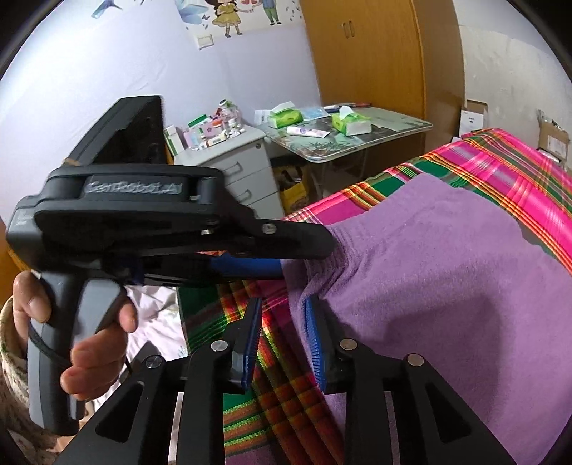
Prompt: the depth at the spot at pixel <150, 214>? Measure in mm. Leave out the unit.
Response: 62

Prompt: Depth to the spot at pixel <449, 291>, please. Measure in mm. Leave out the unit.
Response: 99

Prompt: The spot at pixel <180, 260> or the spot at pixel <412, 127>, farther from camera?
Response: spot at pixel <412, 127>

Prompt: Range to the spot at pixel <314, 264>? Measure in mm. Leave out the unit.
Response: 130

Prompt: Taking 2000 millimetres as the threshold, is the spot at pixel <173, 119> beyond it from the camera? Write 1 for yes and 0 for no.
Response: 0

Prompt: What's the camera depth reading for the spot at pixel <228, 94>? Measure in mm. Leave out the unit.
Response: 1055

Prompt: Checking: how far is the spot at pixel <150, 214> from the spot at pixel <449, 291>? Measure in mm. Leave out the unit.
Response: 148

